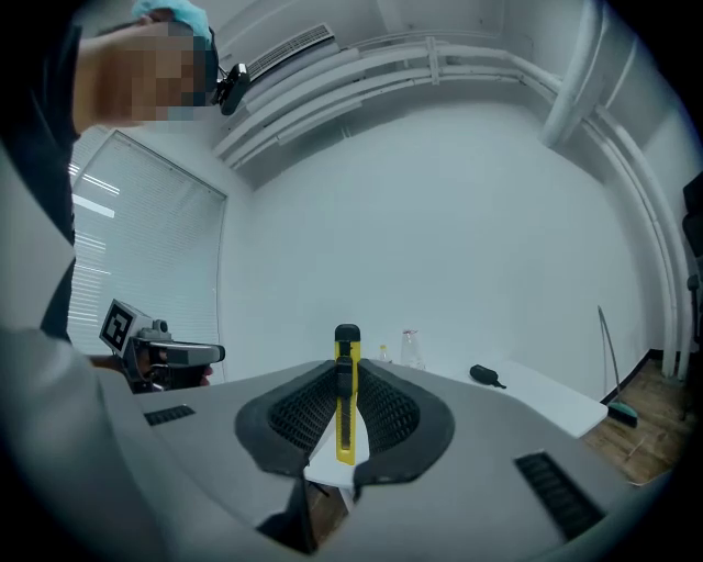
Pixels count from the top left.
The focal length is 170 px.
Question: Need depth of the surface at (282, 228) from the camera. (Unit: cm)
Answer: 125.2 centimetres

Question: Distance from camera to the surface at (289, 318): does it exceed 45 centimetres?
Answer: yes

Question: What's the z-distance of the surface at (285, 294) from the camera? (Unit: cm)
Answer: 112.5 centimetres

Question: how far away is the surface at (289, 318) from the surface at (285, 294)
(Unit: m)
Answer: 0.175 metres

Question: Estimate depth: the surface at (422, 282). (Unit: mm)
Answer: 847 millimetres

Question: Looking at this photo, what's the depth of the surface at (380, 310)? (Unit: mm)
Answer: 897 millimetres

